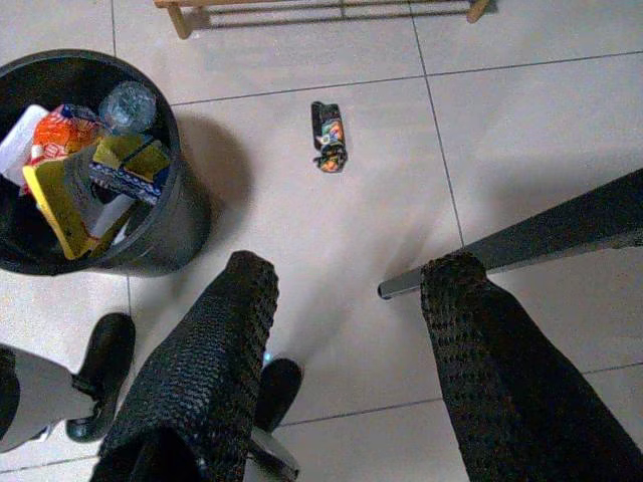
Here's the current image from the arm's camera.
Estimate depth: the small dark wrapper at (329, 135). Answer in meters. 0.675m
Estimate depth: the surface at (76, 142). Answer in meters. 0.476m
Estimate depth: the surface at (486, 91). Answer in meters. 0.723m
